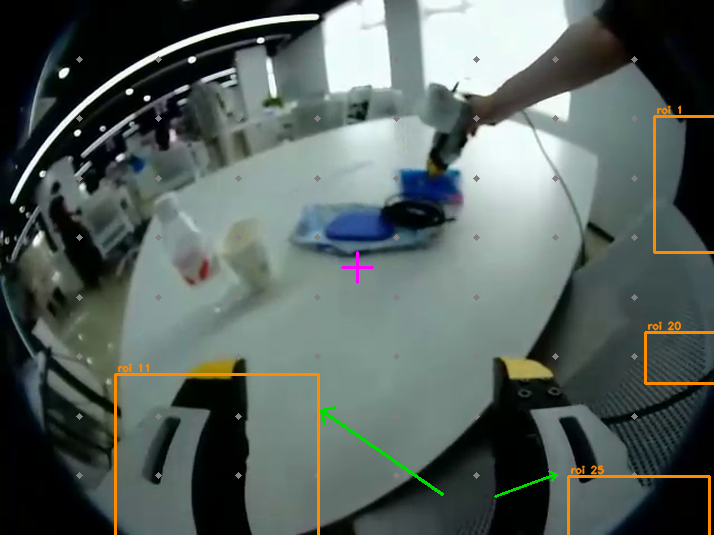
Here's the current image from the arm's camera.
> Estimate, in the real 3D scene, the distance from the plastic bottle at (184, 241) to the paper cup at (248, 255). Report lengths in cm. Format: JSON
{"result_cm": 8.3}
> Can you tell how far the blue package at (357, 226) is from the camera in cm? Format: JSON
{"result_cm": 37.8}
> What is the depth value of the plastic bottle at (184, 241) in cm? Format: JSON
{"result_cm": 21.0}
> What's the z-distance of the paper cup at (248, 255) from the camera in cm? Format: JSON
{"result_cm": 26.3}
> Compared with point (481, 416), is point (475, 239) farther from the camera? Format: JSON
{"result": true}
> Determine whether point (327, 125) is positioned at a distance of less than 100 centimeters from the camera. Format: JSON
{"result": false}
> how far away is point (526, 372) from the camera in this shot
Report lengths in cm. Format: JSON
{"result_cm": 8.0}
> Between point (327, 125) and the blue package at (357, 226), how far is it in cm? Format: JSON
{"result_cm": 177.2}
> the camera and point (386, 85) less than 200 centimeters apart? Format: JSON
{"result": false}
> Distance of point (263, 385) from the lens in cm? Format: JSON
{"result_cm": 21.0}
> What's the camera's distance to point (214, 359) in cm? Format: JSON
{"result_cm": 23.1}
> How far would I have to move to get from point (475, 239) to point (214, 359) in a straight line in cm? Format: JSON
{"result_cm": 41.5}
